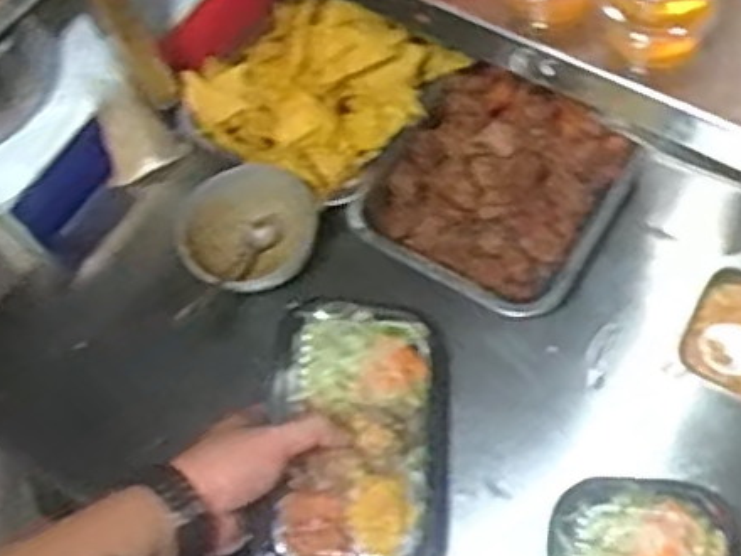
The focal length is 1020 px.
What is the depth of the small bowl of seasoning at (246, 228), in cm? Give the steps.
Edges: (174, 226), (319, 226)
Physical span ≈ 12.4 cm
Apparent span = 319 − 174 = 145 px
Depth = focal length × physical span / apparent span = 1020 × 12.4 / 145 = 87.2 cm
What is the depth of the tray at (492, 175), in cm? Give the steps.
Edges: (387, 147), (587, 266)
Physical span ≈ 20.7 cm
Apparent span = √((587 − 387)² + (266 − 147)²) = 233 px
Depth = focal length × physical span / apparent span = 1020 × 20.7 / 233 = 90.6 cm
